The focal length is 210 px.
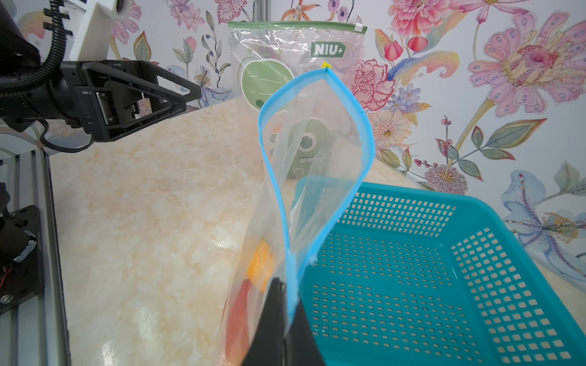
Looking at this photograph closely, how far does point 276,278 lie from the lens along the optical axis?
9.3cm

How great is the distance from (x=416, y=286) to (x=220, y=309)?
33.9 centimetres

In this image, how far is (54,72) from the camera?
0.687 ft

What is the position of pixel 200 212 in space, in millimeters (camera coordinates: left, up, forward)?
(189, -74, 448)

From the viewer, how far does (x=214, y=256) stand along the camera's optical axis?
0.386 meters

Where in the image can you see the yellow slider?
[326,65]

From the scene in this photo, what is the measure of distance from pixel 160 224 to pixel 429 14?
68.1 cm

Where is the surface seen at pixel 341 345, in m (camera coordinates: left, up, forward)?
(-0.081, -0.232, 0.300)

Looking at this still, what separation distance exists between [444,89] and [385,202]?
28.0cm

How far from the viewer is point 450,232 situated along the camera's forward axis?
1.321ft

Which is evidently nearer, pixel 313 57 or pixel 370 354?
pixel 370 354

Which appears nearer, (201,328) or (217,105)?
(201,328)

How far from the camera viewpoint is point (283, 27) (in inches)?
14.90

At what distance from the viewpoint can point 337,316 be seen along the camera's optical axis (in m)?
0.327

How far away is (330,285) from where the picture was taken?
358 mm

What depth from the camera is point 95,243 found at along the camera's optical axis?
0.388 meters

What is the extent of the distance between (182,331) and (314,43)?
49.9 centimetres

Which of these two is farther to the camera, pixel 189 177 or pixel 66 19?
pixel 189 177
